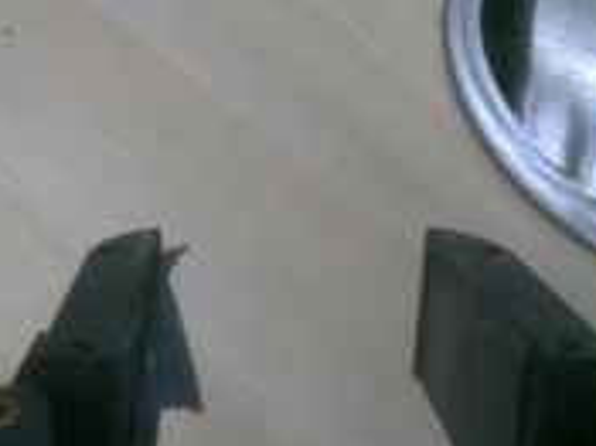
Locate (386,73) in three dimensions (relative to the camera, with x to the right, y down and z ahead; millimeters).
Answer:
(24, -41, 208)

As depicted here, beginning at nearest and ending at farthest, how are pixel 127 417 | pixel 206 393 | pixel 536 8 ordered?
pixel 127 417 < pixel 206 393 < pixel 536 8

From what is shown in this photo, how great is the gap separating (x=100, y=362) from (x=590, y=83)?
17.4 centimetres

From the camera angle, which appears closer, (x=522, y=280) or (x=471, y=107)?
(x=522, y=280)

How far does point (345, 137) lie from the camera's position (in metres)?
0.197

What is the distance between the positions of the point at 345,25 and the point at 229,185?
0.062 meters

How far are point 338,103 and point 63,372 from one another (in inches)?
5.61

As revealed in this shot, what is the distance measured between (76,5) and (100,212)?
0.068 m

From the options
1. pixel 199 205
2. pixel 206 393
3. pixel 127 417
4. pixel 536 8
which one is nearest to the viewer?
pixel 127 417

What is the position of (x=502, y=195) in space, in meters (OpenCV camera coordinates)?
(0.051, -0.007, 0.194)

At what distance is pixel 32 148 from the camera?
184 millimetres

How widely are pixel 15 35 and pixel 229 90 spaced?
62 mm

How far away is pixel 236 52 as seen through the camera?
0.206 metres

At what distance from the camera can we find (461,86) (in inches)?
8.01

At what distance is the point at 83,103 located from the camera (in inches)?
7.56

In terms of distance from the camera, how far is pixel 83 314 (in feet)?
0.262

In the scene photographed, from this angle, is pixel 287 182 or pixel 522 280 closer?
pixel 522 280

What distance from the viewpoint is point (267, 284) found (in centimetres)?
17.5

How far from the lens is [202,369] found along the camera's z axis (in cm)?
16.4

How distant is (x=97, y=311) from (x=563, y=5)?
0.599ft

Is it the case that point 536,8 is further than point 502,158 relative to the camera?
Yes

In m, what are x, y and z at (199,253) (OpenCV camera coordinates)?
(-0.024, 0.007, 0.176)

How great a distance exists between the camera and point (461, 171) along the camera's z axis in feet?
0.644
